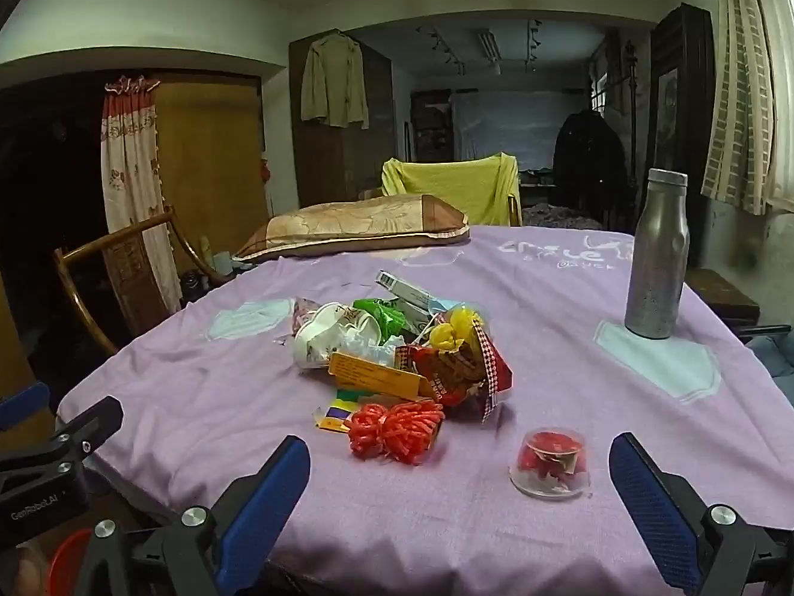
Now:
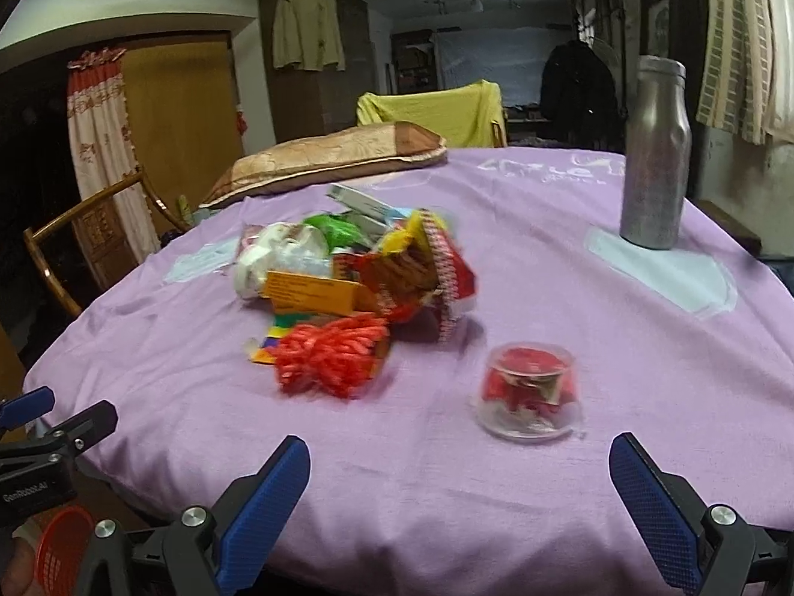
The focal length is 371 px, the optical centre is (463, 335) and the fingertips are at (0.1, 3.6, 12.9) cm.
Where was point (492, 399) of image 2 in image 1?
[526, 469]
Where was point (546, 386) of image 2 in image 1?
[566, 461]
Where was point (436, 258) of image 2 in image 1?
[486, 360]
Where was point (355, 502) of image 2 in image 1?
[428, 542]
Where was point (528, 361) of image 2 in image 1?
[553, 443]
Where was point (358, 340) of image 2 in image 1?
[424, 421]
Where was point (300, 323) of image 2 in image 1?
[366, 400]
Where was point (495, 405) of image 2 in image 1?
[528, 473]
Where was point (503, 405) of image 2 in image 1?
[535, 474]
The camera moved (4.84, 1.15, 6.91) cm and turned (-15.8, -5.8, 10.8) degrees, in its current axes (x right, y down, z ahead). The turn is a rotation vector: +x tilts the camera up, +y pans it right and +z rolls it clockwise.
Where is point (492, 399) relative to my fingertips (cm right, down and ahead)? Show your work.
In image 1: (526, 469)
Lens distortion: too large to triangulate
Depth by eye ≈ 16.8 cm
Right of the camera = (x - centre x) × depth / focal length = (492 - 463) × 16.8 / 371 = 1.3 cm
Down from the camera = (y - centre y) × depth / focal length = (399 - 335) × 16.8 / 371 = 2.9 cm
From the fingertips = (right, down, depth) - fingertips = (1.3, 2.9, 16.8) - (0.1, 3.6, 12.9) = (1.2, -0.7, 3.9) cm
Between the fingers? no
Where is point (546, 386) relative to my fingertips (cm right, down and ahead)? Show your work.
In image 1: (566, 461)
Lens distortion: too large to triangulate
Depth by eye ≈ 15.6 cm
Right of the camera = (x - centre x) × depth / focal length = (546 - 463) × 15.6 / 371 = 3.5 cm
Down from the camera = (y - centre y) × depth / focal length = (386 - 335) × 15.6 / 371 = 2.1 cm
From the fingertips = (right, down, depth) - fingertips = (3.5, 2.1, 15.6) - (0.1, 3.6, 12.9) = (3.4, -1.5, 2.7) cm
Between the fingers? no
